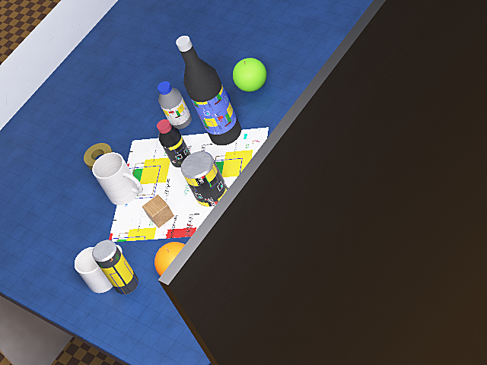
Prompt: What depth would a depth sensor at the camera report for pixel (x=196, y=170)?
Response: 2.28 m

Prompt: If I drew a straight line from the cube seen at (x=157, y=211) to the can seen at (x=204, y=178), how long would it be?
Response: 0.14 m

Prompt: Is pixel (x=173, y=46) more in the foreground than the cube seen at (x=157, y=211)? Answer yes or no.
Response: No

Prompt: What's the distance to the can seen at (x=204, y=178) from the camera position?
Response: 2.27 m

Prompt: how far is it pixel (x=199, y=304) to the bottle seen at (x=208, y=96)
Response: 0.81 m

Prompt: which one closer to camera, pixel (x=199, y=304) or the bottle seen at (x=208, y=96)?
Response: Pixel (x=199, y=304)

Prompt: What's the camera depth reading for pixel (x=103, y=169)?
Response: 2.42 m

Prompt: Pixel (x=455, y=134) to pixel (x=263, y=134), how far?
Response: 0.48 m

